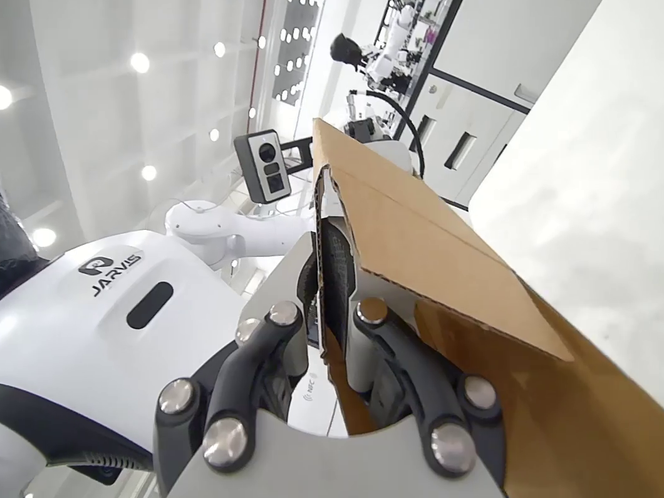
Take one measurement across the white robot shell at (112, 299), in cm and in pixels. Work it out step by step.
True span ≈ 22.1 cm
Edges: (75, 411), (136, 231)
Apparent span = √((136 − 75)² + (411 − 231)²) = 190 px
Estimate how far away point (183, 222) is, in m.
0.537
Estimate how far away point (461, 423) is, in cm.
6.3
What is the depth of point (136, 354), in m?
0.315
